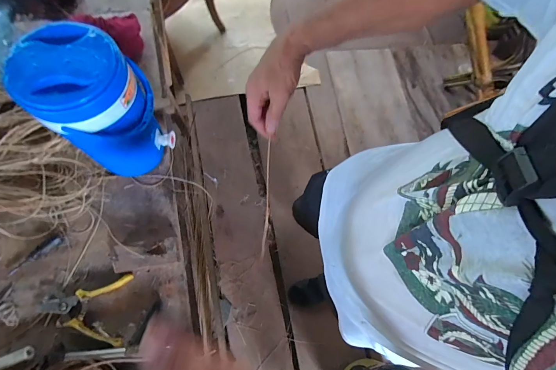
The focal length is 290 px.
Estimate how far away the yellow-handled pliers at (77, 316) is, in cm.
57.9
